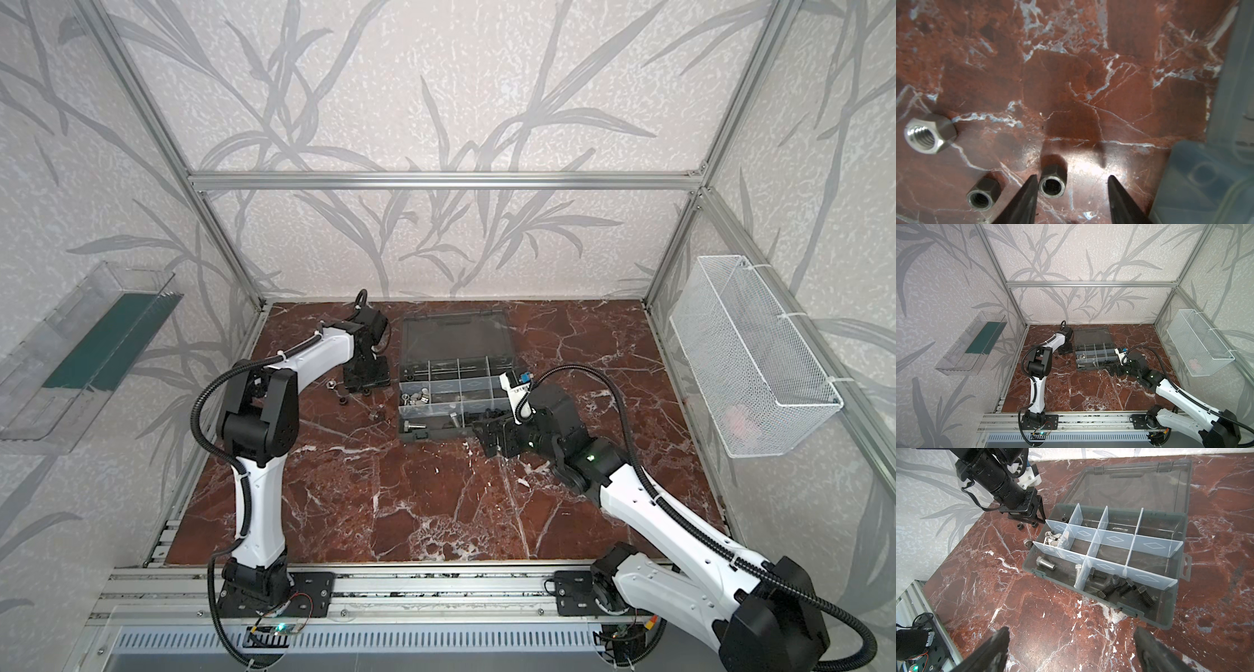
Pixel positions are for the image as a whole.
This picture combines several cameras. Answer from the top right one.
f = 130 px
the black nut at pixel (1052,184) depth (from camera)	4 in
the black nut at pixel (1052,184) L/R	left
